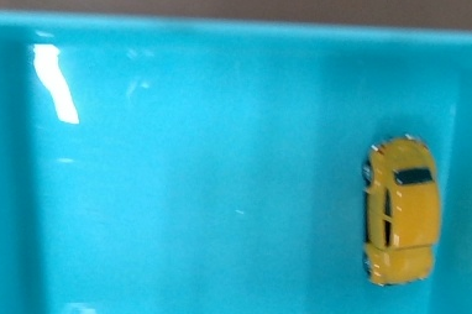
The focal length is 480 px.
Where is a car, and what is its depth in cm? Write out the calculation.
Position in the image: (400, 209)
Opposite edges: (401, 284), (403, 137)
Span in pixels = √((403 − 401)² + (284 − 137)²) = 147 px
Real span ≈ 9.8 cm
Distance from the camera = focal length × real span / span in pixels = 480 × 9.8 / 147 = 32.0 cm
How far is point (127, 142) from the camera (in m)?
0.304
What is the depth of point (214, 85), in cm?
30.2
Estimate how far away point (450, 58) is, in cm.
29.1
